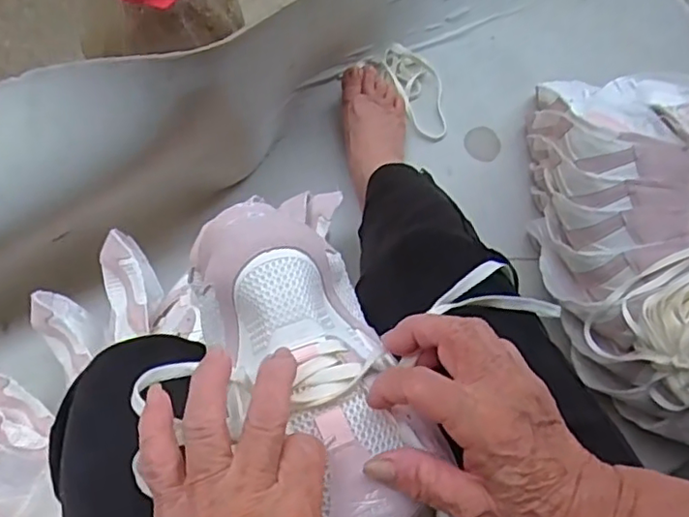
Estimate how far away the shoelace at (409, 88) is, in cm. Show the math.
Edge pixels: (394, 43), (442, 138)
Actual size ≈ 14.5 cm
Apparent size = √((442 − 394)² + (138 − 43)²) = 106 px
Focal length ≈ 610 px
Distance = focal length × actual size ÷ apparent size = 610 × 14.5 ÷ 106 = 83.4 cm
